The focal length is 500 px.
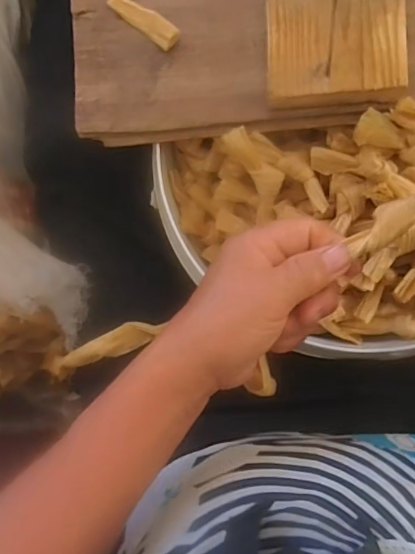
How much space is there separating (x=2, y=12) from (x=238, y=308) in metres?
0.476

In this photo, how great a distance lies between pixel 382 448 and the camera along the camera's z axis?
300mm

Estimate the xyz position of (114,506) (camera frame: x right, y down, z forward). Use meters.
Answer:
(-0.052, 0.127, 0.274)

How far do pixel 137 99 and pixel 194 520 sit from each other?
282 millimetres

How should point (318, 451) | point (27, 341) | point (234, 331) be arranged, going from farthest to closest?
point (27, 341), point (318, 451), point (234, 331)

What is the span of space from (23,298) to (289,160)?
24.5 cm

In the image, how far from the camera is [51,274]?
0.420 metres

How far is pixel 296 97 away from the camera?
33.0 centimetres

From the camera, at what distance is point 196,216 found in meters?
0.413

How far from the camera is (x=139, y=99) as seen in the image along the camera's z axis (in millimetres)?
358

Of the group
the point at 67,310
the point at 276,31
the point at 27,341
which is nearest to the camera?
the point at 276,31

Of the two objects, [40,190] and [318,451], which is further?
[40,190]

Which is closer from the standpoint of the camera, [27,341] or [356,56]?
[356,56]

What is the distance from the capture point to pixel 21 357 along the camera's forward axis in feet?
1.896

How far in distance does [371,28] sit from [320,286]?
17.9cm

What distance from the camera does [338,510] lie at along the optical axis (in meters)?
0.260

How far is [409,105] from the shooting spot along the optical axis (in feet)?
1.073

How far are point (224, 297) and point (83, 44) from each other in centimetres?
23.6

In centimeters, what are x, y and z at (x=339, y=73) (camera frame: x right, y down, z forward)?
(8.6, -13.2, 32.3)

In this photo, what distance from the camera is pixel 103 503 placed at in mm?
270

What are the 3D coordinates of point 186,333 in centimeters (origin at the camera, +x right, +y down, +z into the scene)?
(-1.1, 3.0, 26.4)

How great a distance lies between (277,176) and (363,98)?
3.00 inches

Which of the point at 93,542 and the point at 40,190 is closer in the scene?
the point at 93,542
